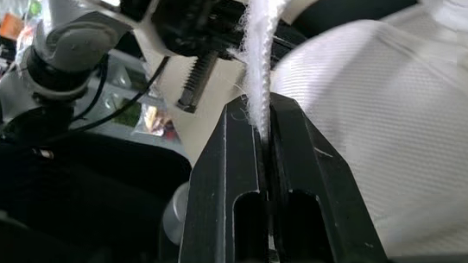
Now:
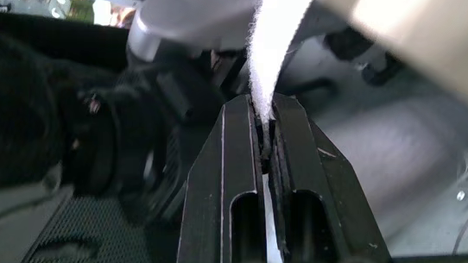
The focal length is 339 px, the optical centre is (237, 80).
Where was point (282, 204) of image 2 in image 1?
on the gripper
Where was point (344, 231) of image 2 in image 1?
on the gripper
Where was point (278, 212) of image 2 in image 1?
on the gripper
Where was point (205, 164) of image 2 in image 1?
on the gripper
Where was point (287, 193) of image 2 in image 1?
on the gripper
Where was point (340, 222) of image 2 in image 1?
on the gripper
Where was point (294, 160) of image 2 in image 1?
on the gripper
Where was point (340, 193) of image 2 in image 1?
on the gripper
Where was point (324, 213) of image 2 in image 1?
on the gripper
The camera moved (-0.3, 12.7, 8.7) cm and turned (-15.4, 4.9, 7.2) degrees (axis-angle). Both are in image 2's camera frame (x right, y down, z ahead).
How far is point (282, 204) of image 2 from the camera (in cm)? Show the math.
Match in image 1: it moves with the camera, so can't triangulate
Depth by eye ≈ 6.7 cm
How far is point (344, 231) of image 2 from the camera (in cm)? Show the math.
Match in image 1: it moves with the camera, so can't triangulate
Depth by eye ≈ 5.8 cm
